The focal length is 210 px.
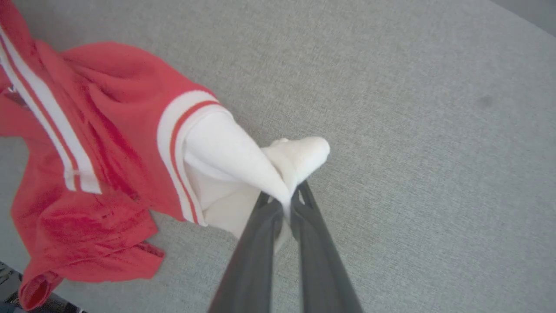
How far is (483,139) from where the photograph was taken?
0.198 m

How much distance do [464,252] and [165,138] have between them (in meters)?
0.254

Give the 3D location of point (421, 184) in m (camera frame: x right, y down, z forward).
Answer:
(0.127, 0.026, 0.188)

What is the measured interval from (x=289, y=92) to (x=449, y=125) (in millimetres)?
154

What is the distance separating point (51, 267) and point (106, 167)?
95 mm

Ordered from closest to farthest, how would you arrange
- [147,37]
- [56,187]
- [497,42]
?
[56,187] < [147,37] < [497,42]

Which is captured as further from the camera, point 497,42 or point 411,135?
point 497,42

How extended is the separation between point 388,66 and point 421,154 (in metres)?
0.088

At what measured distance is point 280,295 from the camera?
0.177m

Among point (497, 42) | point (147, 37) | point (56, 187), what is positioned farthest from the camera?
point (497, 42)

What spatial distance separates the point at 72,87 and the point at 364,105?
22.6cm

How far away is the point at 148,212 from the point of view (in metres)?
0.179

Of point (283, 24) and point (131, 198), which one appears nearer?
point (131, 198)

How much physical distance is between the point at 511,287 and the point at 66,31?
48.5 centimetres

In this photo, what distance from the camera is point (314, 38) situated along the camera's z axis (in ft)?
0.658

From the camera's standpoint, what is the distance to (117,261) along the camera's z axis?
170 mm

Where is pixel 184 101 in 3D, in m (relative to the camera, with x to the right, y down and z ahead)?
(-0.039, -0.023, 0.089)

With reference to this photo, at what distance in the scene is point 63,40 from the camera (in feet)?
0.624

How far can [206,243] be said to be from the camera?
180 mm

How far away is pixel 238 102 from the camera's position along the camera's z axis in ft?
0.620

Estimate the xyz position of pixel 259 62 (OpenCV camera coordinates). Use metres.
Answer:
(-0.017, -0.085, 0.194)

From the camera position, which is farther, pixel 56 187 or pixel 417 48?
pixel 417 48

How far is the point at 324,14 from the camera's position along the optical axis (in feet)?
0.674
